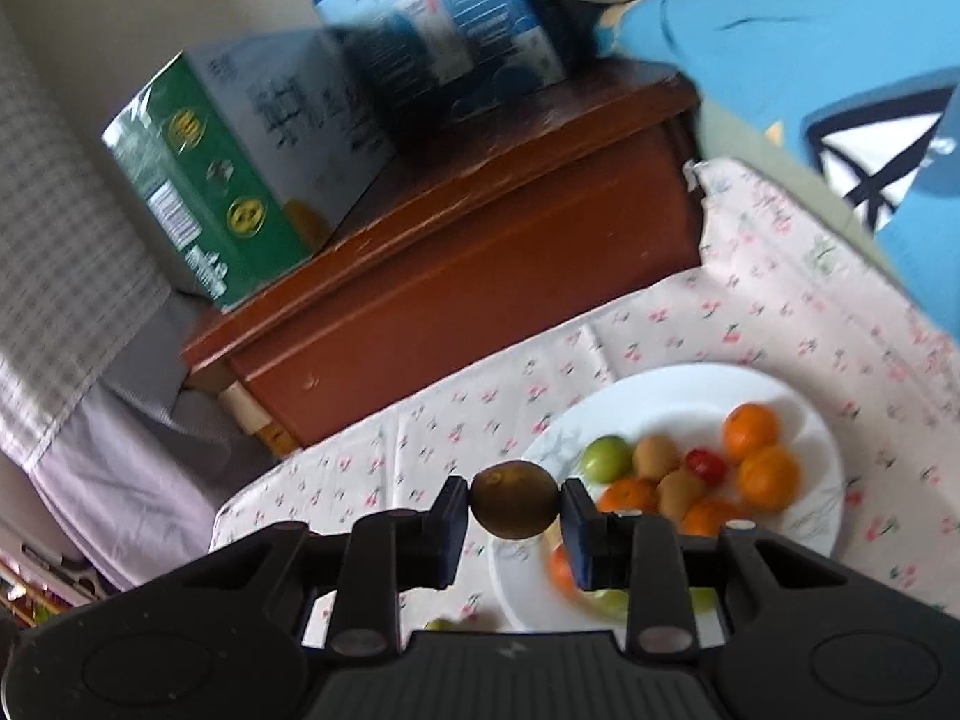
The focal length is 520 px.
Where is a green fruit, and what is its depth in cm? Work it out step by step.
Position in the image: (605, 460)
Endpoints: (581, 472), (631, 447)
Apparent size = sqrt((631 - 581)^2 + (472 - 447)^2) = 56 px
Actual size: about 3.3 cm
Distance = focal length * actual size / apparent size = 520 * 3.3 / 56 = 30.6 cm
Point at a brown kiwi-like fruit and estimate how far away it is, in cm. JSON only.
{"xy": [516, 498], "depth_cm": 13.3}
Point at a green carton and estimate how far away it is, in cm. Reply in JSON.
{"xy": [252, 142], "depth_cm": 32.9}
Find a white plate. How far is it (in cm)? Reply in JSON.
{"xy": [686, 403], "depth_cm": 31.8}
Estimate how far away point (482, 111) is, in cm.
53.7
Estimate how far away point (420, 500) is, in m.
0.38
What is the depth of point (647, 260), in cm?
41.8
